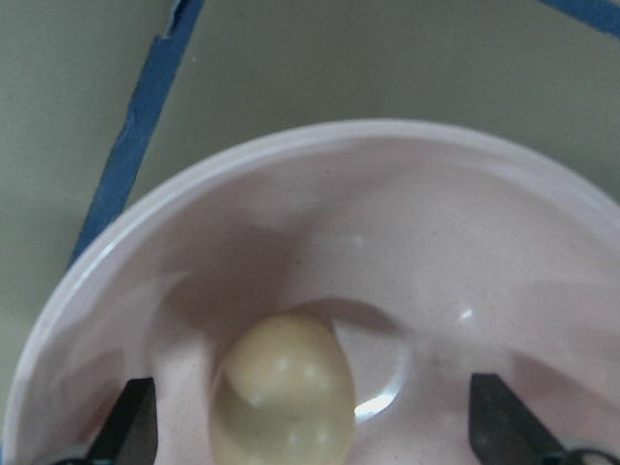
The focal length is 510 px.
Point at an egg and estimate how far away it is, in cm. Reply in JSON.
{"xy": [281, 414], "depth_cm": 15.1}
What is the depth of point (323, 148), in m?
0.153
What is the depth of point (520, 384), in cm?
16.1
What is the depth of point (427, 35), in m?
0.162
